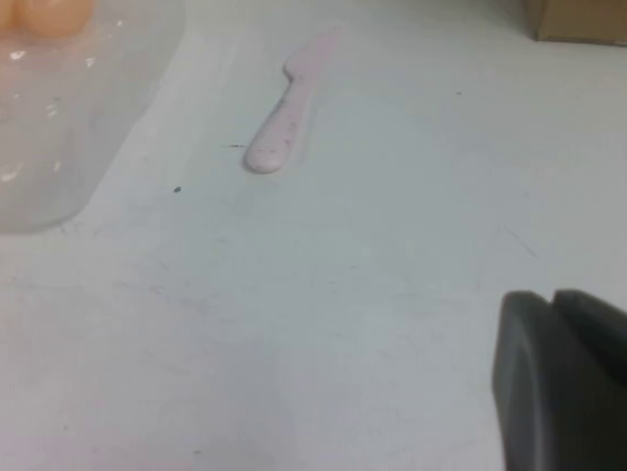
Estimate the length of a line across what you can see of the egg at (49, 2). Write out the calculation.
True size ≈ 4.7 cm
Endpoints: (17, 2), (93, 2)
Size in the image = 93 - 17 = 76 px
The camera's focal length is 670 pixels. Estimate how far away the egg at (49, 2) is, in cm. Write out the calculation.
Distance from the camera = focal length * true size / size in the image = 670 * 4.7 / 76 = 41.4 cm
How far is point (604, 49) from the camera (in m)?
0.44
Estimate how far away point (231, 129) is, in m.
0.38
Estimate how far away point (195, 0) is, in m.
0.50
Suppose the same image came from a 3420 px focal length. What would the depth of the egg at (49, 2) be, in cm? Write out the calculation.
Distance from the camera = focal length * true size / size in the image = 3420 * 4.7 / 76 = 211.5 cm
